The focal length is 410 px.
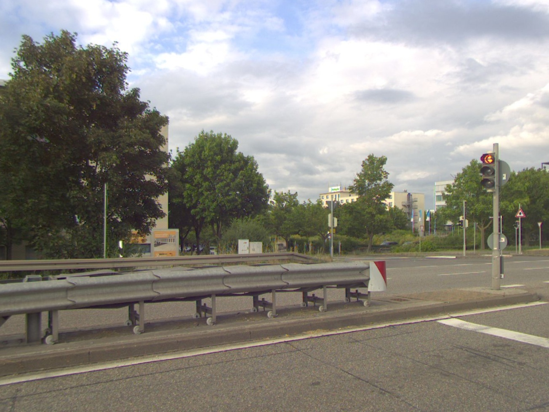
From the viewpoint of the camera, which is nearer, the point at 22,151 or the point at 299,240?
the point at 22,151

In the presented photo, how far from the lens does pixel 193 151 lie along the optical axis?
41443 millimetres

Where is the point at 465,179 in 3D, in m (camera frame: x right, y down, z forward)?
(23.37, -3.06, 52.53)

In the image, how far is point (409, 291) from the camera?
9.01m

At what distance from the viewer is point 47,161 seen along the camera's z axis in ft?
50.4

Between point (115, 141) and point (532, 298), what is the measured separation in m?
14.0

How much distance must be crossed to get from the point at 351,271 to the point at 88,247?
12354 mm

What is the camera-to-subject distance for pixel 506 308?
310 inches

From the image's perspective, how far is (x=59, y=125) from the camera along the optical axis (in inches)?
559

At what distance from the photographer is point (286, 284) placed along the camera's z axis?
20.5 feet

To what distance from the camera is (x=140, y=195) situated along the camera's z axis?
737 inches

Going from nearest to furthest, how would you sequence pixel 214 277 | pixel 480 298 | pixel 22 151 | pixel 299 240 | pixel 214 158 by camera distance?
pixel 214 277 → pixel 480 298 → pixel 22 151 → pixel 214 158 → pixel 299 240

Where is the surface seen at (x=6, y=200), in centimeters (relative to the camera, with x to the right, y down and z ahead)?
(-949, -18, 1420)

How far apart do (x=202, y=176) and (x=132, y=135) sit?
29.5 meters

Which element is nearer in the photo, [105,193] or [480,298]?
[480,298]

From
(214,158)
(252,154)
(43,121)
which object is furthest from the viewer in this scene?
(252,154)

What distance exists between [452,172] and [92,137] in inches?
1928

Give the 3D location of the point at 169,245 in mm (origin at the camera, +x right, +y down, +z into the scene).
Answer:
(-9622, 3474, 37428)

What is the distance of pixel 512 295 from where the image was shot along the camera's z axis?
8850 mm

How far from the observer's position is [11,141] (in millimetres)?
14696

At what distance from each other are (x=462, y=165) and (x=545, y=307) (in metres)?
48.5

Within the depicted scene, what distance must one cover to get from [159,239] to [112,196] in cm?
1971

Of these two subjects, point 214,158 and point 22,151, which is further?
point 214,158
